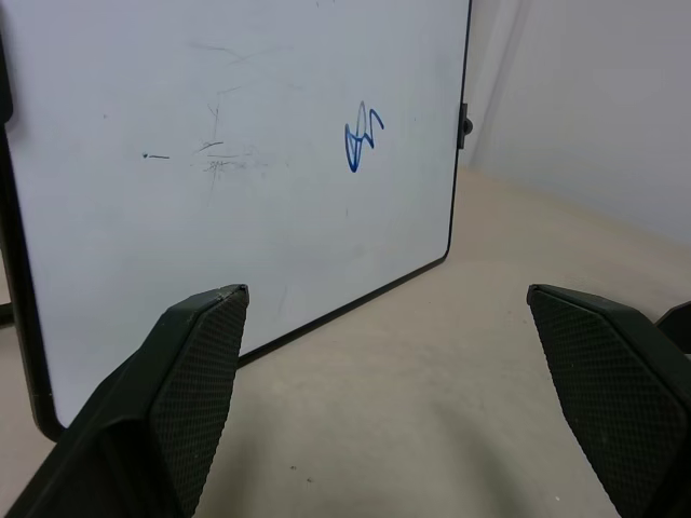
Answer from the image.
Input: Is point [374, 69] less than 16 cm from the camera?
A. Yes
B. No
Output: B.
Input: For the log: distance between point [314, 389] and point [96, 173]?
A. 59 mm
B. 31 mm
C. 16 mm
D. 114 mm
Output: D.
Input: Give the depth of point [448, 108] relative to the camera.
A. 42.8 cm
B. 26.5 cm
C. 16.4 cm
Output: B.
